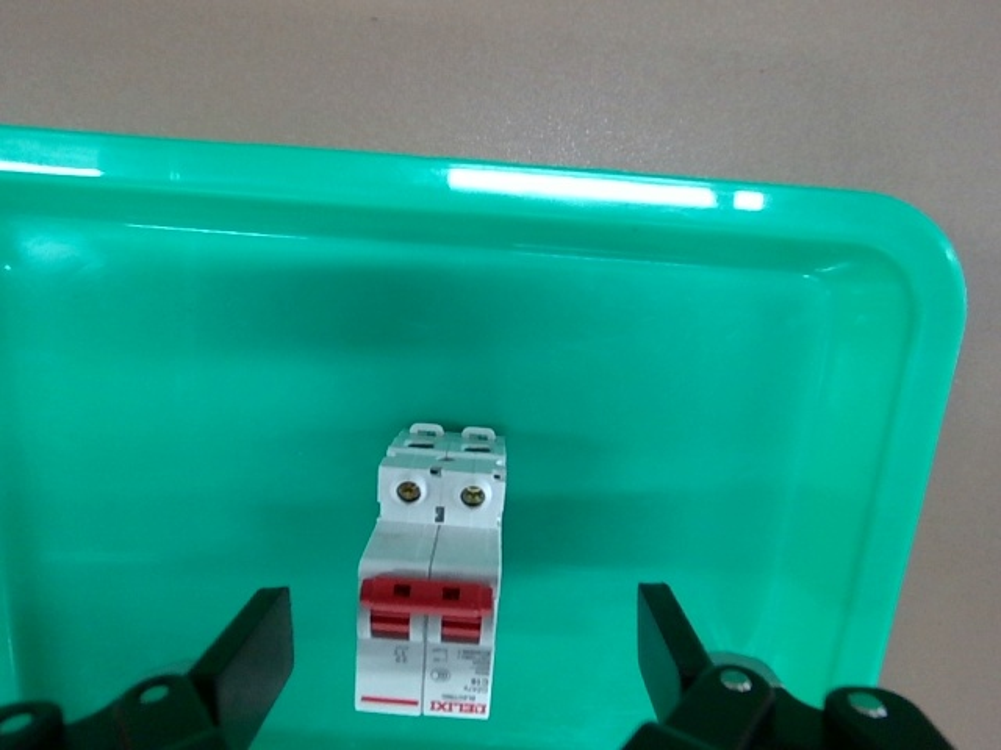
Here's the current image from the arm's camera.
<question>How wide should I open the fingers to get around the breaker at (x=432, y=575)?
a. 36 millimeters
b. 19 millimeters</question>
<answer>a</answer>
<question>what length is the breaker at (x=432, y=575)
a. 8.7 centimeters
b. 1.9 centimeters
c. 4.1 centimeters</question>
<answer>a</answer>
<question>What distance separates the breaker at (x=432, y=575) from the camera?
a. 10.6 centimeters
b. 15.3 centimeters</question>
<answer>b</answer>
